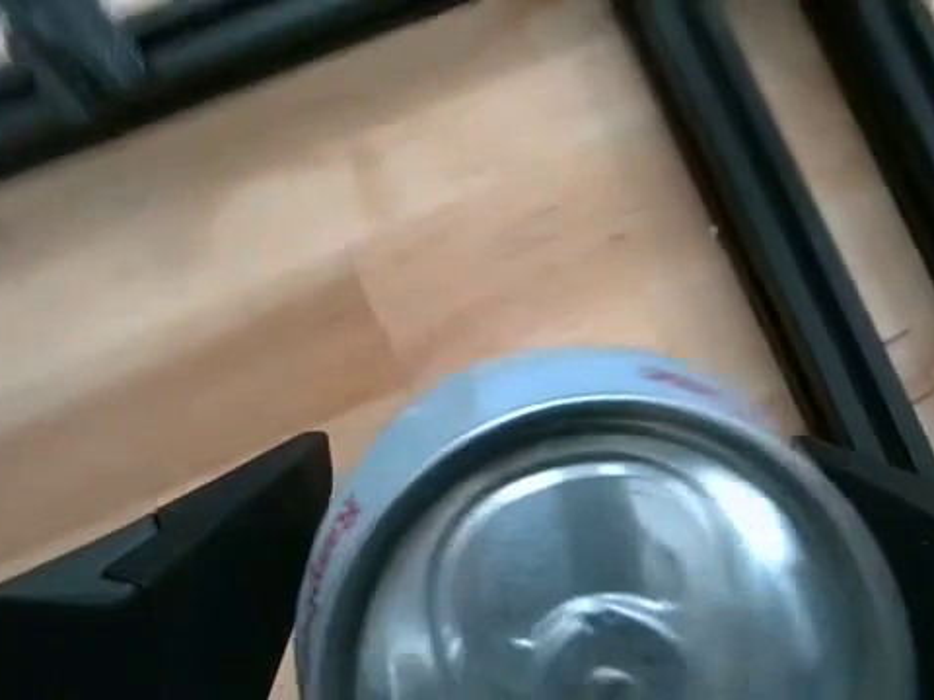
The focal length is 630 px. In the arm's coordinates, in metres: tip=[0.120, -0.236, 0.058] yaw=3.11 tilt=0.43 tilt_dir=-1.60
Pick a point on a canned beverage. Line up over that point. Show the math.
Canned beverage: at (588, 543)
Where the gripper would land: (573, 456)
Error right in the image ≈ -0.002 m
Error up in the image ≈ -0.005 m
Image right, in the arm's axes = (cos(yaw), sin(yaw)) = (cos(3.11), sin(3.11)) = (-1.000, 0.032)
Image up, in the arm's axes = (-sin(yaw), cos(yaw)) = (-0.032, -1.000)
Move = error right × image right + error up × image up = -0.002 × (-1.000, 0.032) + (-0.005) × (-0.032, -1.000) = (0.002, 0.005) m
New position = tip + move = (0.120, -0.236) + (0.002, 0.005) = (0.122, -0.231) m
Distance to move = √(0.002² + 0.005²) = 0.005 m
Lined up before moving (within 0.02 m)? 0.005 < 0.02, so yes
